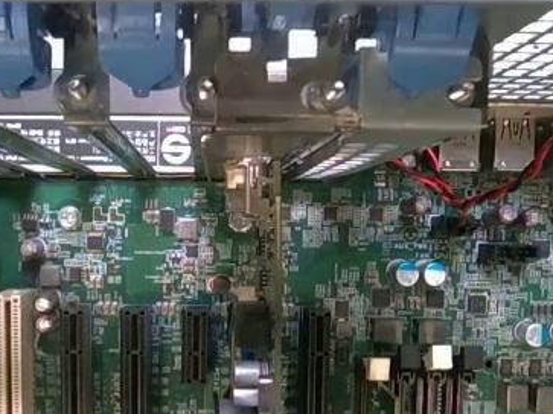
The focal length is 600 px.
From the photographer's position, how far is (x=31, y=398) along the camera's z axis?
0.19 meters

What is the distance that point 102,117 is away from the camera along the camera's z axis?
0.10m

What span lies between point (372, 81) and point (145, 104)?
0.118 ft

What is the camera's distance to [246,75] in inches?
3.86

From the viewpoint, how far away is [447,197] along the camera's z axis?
0.20 m

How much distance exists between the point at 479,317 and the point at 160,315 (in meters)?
0.11

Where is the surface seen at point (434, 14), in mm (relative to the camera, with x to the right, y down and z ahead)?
(21, -25, 85)

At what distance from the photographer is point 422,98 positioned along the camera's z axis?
0.10 meters

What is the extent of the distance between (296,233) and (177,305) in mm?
47

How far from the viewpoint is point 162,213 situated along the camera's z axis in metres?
0.20

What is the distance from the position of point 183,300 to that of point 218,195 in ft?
0.12

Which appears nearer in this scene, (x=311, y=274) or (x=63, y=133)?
(x=63, y=133)

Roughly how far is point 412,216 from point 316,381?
2.54 inches

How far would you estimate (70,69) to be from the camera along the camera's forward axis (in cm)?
9.0

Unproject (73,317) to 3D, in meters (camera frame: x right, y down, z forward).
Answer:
(-0.066, 0.036, 0.189)

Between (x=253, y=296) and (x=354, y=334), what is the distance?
47 mm

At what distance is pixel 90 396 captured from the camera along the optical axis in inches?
7.54

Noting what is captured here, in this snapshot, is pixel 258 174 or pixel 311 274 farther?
pixel 311 274

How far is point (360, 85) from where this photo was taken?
0.326 ft

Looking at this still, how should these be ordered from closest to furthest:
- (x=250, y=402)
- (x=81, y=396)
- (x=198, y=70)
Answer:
(x=198, y=70)
(x=250, y=402)
(x=81, y=396)

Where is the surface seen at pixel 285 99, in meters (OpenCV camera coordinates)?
(0.001, -0.017, 0.100)

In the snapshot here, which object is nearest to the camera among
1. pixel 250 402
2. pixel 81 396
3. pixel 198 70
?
pixel 198 70

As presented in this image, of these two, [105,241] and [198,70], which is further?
[105,241]
